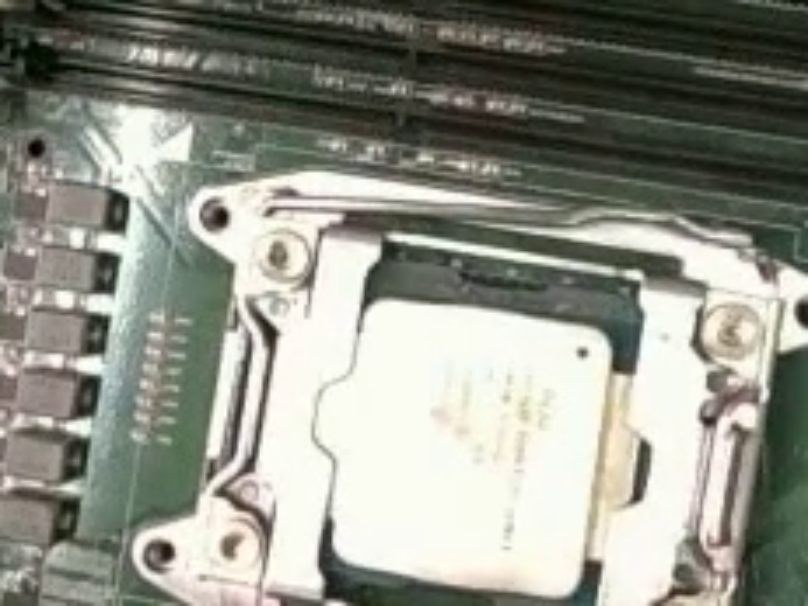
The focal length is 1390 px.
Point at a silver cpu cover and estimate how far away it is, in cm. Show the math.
Pixel: (438, 443)
Opposite edges: (219, 393), (754, 482)
Size in the image = √((754 − 219)² + (482 − 393)²) = 542 px
True size ≈ 8.2 cm
Depth = focal length × true size ÷ size in the image = 1390 × 8.2 ÷ 542 = 21.0 cm
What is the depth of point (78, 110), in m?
0.23
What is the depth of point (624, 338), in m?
0.21
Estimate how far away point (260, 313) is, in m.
0.22
